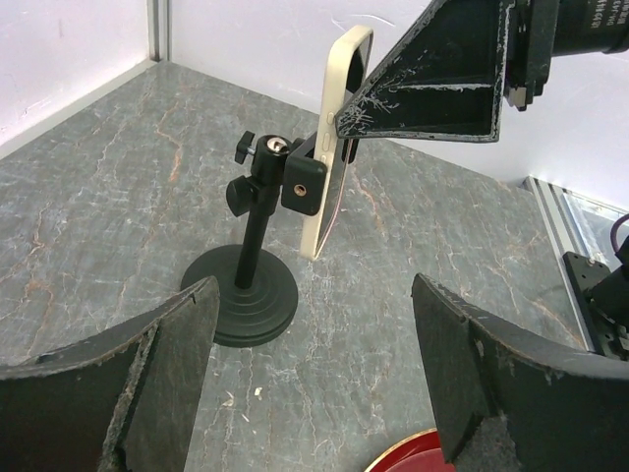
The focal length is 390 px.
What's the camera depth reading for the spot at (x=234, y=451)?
28.4cm
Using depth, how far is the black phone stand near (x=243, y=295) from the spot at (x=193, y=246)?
9.1cm
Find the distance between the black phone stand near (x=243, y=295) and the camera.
35.8cm
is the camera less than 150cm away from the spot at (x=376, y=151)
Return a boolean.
true
